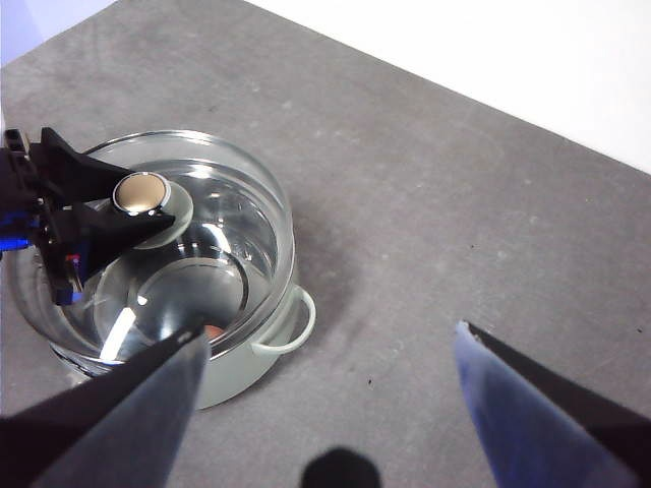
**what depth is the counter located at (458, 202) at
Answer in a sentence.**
The counter located at (458, 202) has a depth from the camera of 25.9in.

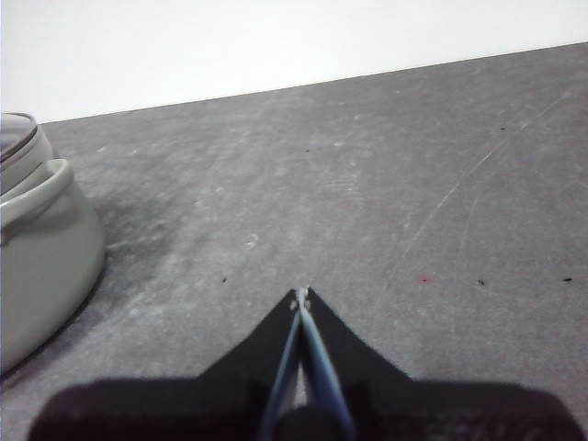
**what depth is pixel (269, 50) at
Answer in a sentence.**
Pixel (269, 50) has a depth from the camera of 29.1in.

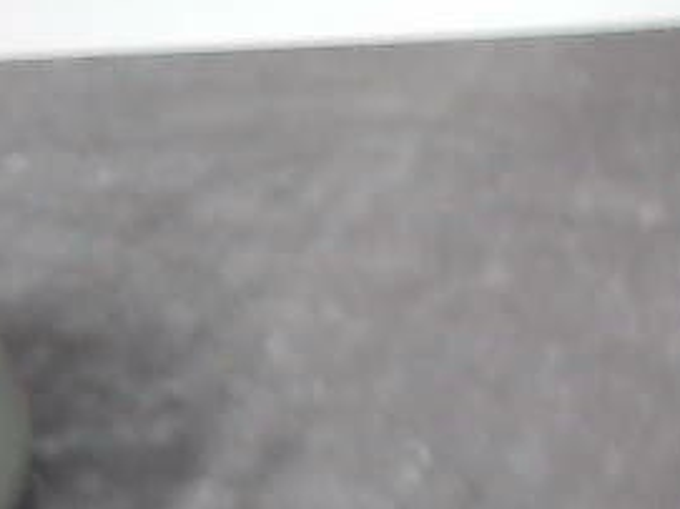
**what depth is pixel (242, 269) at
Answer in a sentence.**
Pixel (242, 269) has a depth from the camera of 22.0in.

